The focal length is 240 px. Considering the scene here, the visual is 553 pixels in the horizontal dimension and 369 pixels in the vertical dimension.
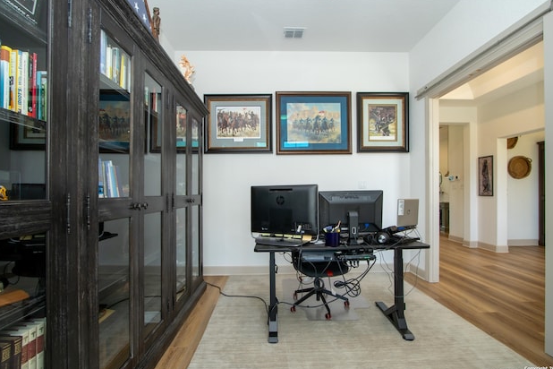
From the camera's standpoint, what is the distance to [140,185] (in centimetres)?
150

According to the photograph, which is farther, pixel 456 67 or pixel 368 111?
pixel 368 111

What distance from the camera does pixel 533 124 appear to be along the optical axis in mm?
4099

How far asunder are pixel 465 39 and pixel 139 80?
124 inches

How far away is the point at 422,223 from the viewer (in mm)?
3147

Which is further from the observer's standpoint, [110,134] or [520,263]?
[520,263]

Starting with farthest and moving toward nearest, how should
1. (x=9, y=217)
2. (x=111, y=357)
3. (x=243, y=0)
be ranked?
1. (x=243, y=0)
2. (x=111, y=357)
3. (x=9, y=217)

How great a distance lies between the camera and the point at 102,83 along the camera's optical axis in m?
1.25

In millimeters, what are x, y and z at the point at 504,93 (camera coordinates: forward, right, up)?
(4422, 4248, 1692)

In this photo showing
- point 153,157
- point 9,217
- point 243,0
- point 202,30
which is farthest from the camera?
point 202,30

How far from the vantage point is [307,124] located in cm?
336

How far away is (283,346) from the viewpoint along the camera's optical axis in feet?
5.98

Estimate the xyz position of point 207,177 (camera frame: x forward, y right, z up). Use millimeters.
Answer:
(3321, -979, 93)

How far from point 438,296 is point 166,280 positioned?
112 inches

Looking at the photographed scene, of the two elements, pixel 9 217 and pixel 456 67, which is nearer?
pixel 9 217

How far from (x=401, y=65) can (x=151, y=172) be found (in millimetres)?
3671

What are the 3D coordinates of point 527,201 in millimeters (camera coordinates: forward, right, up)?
(5039, 5348, -355)

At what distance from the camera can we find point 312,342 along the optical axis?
1862mm

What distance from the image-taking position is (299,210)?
2.05 m

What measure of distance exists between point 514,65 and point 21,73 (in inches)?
228

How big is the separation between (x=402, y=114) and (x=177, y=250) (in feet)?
11.3

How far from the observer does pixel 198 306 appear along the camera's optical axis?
2.45 meters

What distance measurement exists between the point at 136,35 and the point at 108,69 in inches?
12.9
